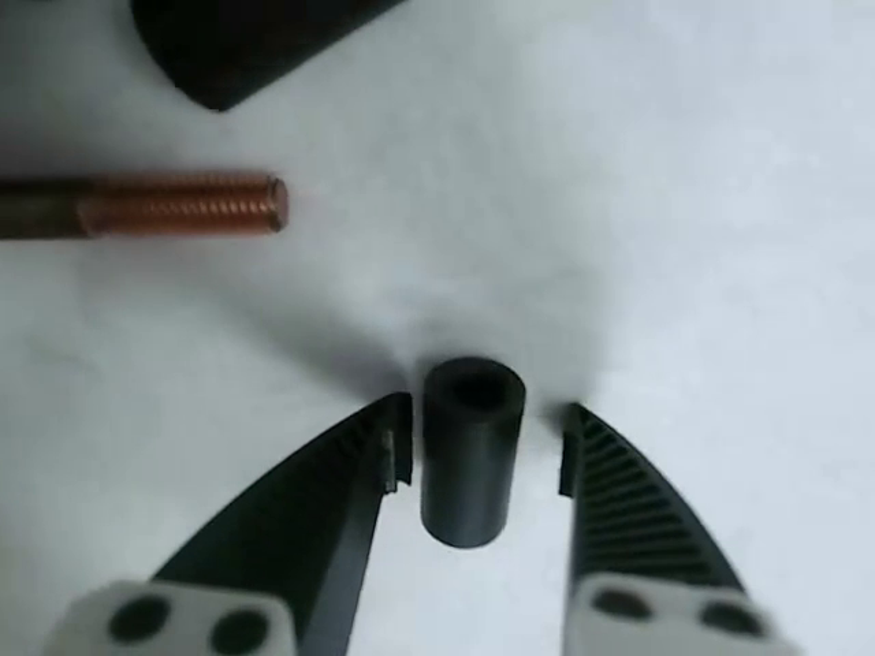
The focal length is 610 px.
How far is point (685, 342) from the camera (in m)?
0.108
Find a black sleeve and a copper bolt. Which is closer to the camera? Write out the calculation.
Black sleeve: at (473, 451), depth ~ 11.4 cm
Copper bolt: at (179, 207), depth ~ 9.4 cm
Compare the depths: 9.4 < 11.4
Closer to the camera: copper bolt
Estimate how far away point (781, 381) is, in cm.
11.2
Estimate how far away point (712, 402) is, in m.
0.118
